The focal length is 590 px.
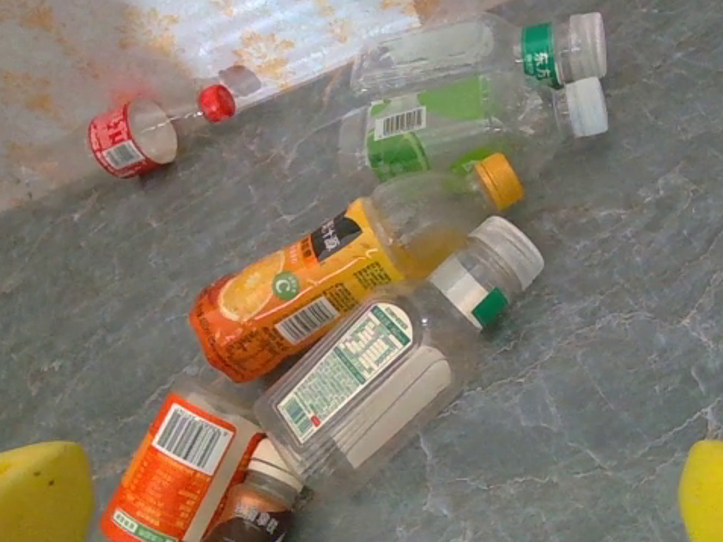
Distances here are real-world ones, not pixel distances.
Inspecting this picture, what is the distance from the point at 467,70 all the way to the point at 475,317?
15.9cm

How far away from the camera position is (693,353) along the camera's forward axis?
0.275 metres

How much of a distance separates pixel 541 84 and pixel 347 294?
168 mm

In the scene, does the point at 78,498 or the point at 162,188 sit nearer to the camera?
the point at 78,498

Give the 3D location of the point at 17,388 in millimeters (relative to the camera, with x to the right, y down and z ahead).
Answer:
(-279, 95, 492)

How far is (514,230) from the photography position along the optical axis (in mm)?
298

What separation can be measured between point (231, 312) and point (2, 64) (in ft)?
1.171

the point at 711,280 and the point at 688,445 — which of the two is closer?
the point at 688,445

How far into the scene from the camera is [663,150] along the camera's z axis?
33.2 centimetres

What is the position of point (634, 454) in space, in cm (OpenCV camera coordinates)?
(12.4, 8.4, 26.7)

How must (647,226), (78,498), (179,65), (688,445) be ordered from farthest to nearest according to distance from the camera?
1. (179,65)
2. (647,226)
3. (688,445)
4. (78,498)

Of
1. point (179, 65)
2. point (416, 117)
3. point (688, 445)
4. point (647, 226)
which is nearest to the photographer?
point (688, 445)

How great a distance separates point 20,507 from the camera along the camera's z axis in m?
0.080

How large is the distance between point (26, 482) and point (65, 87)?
0.542 metres

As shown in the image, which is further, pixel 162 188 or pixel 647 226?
pixel 162 188

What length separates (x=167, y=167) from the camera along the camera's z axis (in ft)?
1.815

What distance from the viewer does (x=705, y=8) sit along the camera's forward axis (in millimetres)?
366

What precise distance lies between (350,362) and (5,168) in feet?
1.701

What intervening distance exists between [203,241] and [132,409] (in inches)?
5.37

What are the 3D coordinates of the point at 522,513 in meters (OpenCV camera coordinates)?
(0.075, 0.113, 0.277)

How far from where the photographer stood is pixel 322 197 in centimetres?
44.0

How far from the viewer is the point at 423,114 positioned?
349mm

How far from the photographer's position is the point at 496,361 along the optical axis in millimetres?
319
